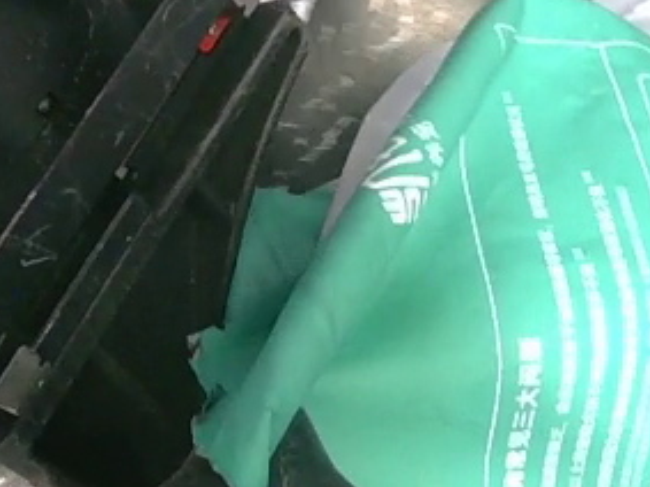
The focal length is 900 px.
**How far away from the viewer does point (122, 194) sit?**
Roughly 153 millimetres.

**How far away from the viewer does point (315, 478) sit?**
Roughly 103 millimetres.

**How far away from the viewer does point (113, 446) sit?**
Roughly 170 millimetres.

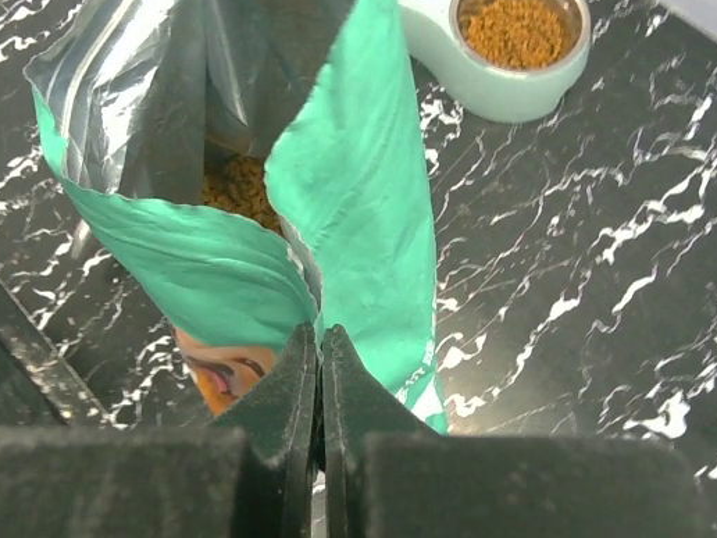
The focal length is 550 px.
**How far away from the viewer does point (574, 381) sit?**
Roughly 483 millimetres.

**How far away from the viewer does point (477, 106) sit?**
Roughly 553 millimetres.

**How far away from the viewer does point (296, 182) sit?**
Roughly 132 millimetres.

